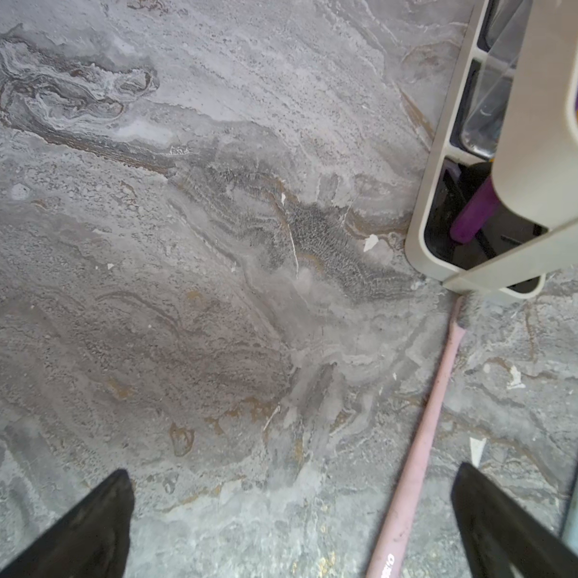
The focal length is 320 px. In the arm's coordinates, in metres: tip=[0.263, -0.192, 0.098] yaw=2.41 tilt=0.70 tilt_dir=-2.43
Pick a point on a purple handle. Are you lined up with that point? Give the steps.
Purple handle: pixel (473, 210)
Spot straight below the gripper: (275, 429)
Error right in the picture ≈ 0.107 m
Error up in the picture ≈ 0.110 m
Picture right, in the arm's axes = (cos(yaw), sin(yaw)) = (cos(2.41), sin(2.41)) = (-0.744, 0.668)
Picture up, in the arm's axes = (-sin(yaw), cos(yaw)) = (-0.668, -0.744)
Move = error right × picture right + error up × picture up = 0.107 × (-0.744, 0.668) + 0.110 × (-0.668, -0.744) = (-0.153, -0.010) m
New position = tip + move = (0.263, -0.192) + (-0.153, -0.010) = (0.110, -0.202) m
Length of the move = √((-0.153)² + (-0.010)²) = 0.153 m
Lined up (within 0.02 m)? 0.153 ≥ 0.02, so no
